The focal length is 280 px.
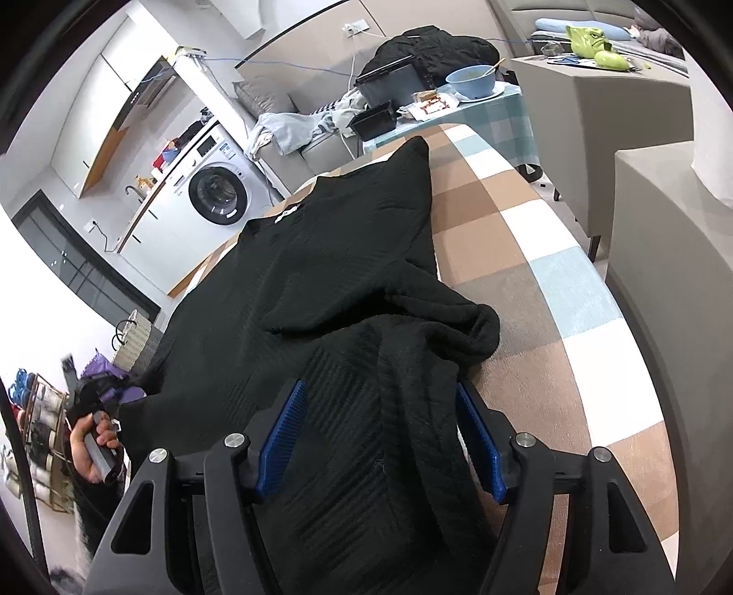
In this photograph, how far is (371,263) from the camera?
221 millimetres

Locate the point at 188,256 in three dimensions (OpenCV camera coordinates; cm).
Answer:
(-174.7, -53.2, 208.8)

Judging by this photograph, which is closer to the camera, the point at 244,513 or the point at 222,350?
the point at 244,513

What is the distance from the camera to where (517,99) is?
60.6 cm

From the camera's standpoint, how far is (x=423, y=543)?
102 millimetres

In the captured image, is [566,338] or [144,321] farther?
[144,321]

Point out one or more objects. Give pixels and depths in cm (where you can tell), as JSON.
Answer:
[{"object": "black ribbed knit sweater", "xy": [321, 275], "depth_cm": 25.4}, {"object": "blue bowl", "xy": [472, 80]}, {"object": "checked table", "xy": [527, 256], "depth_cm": 17.6}, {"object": "washing machine", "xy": [216, 192], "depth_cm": 163.8}]

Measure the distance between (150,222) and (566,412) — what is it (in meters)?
2.802

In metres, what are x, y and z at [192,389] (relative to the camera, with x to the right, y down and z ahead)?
(-0.214, 0.085, 0.260)

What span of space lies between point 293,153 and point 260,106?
545 millimetres

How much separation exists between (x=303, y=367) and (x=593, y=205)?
62.4 cm

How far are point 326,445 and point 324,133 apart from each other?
62.16 inches

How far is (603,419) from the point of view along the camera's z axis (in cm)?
9.9

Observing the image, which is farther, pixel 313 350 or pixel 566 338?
pixel 313 350

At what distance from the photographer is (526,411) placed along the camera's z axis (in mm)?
125

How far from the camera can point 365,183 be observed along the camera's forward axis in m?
0.335

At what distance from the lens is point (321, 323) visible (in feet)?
0.693

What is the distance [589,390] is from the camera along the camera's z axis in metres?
0.111
